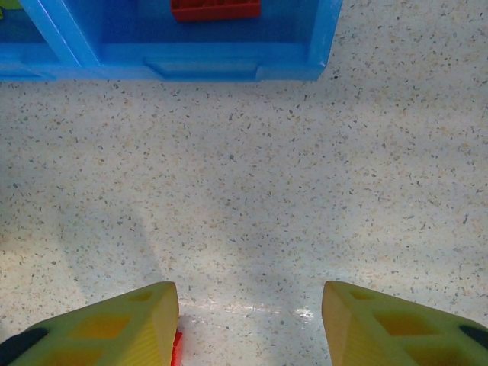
What is the remaining forward travel for the fingers to reach the red lego @ (187, 14) in centimeters?
around 18 centimeters
What is the remaining forward travel for the fingers to reach the blue tray @ (101, 38) in centimeters?
around 14 centimeters
Which way, up or down in the wrist camera picture, should the jaws move so they point straight at the blue tray @ (101, 38)?
up
